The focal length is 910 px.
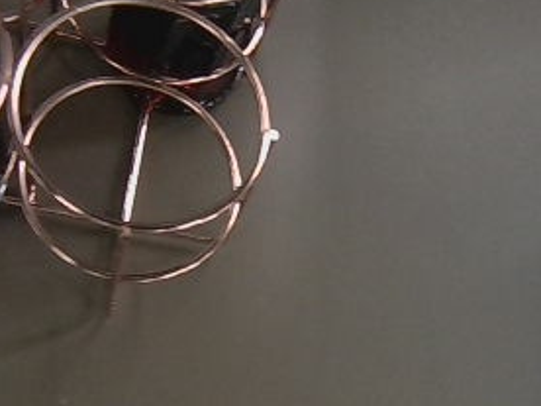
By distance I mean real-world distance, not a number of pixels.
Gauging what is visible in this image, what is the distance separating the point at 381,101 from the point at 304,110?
43mm

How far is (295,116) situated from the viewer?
0.453 m

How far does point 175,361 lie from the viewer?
38.8 centimetres

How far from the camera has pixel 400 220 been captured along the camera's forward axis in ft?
1.471

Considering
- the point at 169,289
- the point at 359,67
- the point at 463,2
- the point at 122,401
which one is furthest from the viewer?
the point at 463,2

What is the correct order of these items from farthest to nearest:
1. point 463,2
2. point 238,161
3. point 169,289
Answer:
point 463,2 > point 238,161 > point 169,289

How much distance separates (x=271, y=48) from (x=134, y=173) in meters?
0.101

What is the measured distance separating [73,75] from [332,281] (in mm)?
150

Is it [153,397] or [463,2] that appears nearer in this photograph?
[153,397]

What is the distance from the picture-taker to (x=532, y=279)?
458mm

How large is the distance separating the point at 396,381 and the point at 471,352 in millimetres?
43

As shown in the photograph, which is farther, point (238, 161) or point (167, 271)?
point (238, 161)

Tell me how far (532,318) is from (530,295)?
0.012 metres

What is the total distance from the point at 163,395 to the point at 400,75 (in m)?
0.210

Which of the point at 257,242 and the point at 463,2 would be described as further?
the point at 463,2

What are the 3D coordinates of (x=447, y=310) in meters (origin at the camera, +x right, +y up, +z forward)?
(0.086, -0.052, 0.437)

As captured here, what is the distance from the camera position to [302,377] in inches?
15.85

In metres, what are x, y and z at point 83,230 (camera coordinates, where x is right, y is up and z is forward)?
(-0.081, -0.012, 0.399)

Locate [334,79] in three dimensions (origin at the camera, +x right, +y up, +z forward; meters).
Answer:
(0.032, 0.062, 0.468)

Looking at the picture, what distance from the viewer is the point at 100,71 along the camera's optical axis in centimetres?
42.7

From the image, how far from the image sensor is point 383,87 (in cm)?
47.5

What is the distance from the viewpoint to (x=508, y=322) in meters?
0.444

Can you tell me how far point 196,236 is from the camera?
413 millimetres
